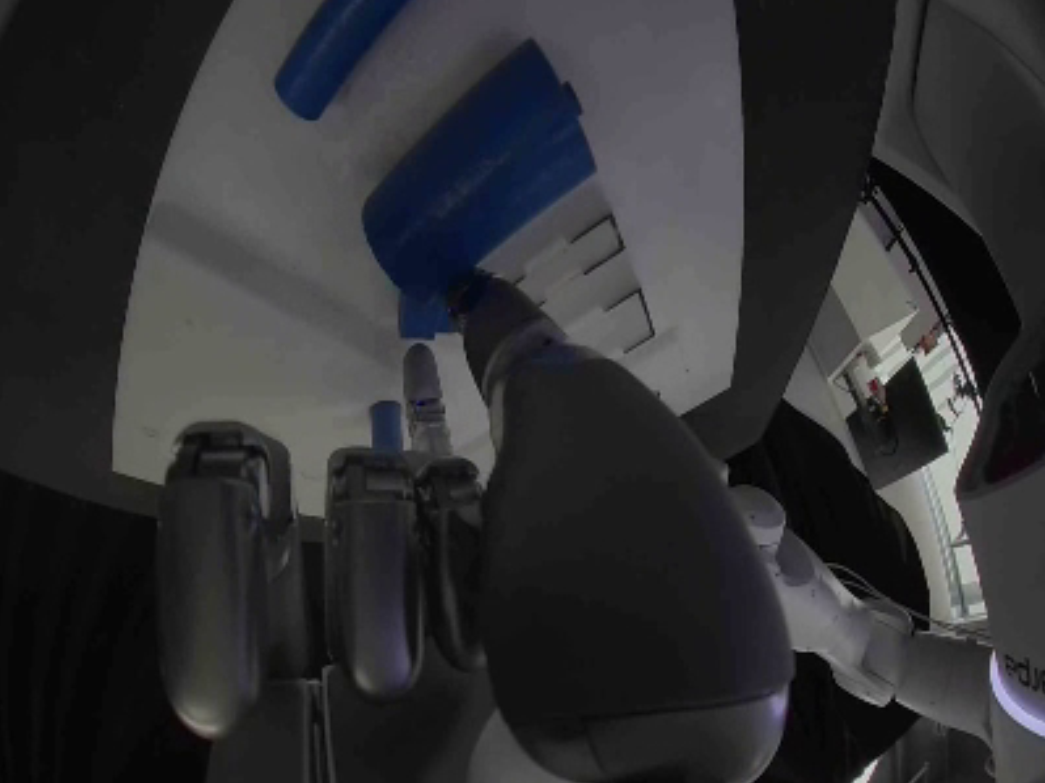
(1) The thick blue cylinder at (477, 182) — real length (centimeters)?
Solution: 6.2 centimeters
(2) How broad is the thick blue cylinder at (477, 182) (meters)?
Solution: 0.031 meters
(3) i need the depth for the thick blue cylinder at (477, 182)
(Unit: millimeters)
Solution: 80 millimeters
